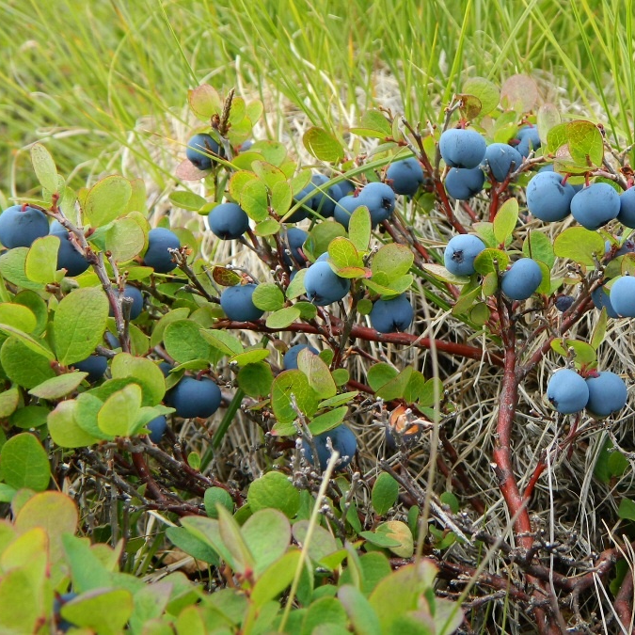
the blueberry at (337, 443) observed depth:
0.212 m
the green leaf at (79, 324) observed depth:
0.200 m
point-to-point distance the green leaf at (79, 324)–the blueberry at (337, 443):
0.049 m
depth of the point at (382, 262):
0.215 m
the point at (74, 203) depth from viewpoint:
0.218 m
point-to-point distance the point at (307, 399)–the point at (74, 203):
0.057 m
